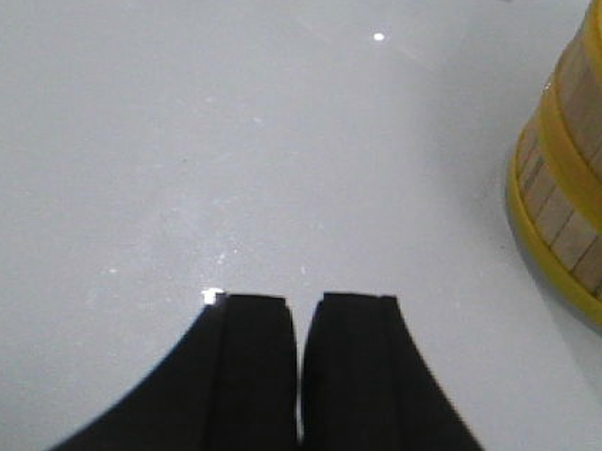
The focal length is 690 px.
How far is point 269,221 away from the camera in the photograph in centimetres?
39.9

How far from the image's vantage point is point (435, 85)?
1.607ft

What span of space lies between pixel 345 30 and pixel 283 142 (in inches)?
5.13

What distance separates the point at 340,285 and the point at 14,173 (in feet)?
0.645

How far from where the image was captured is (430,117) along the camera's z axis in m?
0.470

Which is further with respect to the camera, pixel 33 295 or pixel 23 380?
pixel 33 295

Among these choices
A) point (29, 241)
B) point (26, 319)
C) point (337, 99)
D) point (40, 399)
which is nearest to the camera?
point (40, 399)

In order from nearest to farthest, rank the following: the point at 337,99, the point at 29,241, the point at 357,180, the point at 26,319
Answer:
the point at 26,319 → the point at 29,241 → the point at 357,180 → the point at 337,99

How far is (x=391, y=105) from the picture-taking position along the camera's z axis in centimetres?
47.2

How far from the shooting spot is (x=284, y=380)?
91 millimetres

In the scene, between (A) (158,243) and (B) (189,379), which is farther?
(A) (158,243)

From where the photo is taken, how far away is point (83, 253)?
1.224ft

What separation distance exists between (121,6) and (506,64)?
0.288m

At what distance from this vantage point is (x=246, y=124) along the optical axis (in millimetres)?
445

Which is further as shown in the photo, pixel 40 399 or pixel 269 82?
pixel 269 82

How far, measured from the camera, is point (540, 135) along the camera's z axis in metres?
0.391

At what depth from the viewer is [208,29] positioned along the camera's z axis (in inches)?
19.72

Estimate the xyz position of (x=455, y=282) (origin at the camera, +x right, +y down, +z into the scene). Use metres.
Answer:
(0.085, 0.032, 0.388)

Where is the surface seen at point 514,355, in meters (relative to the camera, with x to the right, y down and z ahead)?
(0.110, 0.067, 0.364)

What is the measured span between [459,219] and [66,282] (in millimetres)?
225

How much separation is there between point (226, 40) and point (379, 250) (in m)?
0.203

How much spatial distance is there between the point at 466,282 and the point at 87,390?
0.205m

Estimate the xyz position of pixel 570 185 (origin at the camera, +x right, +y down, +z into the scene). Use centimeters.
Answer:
(13.9, -2.1, 35.9)
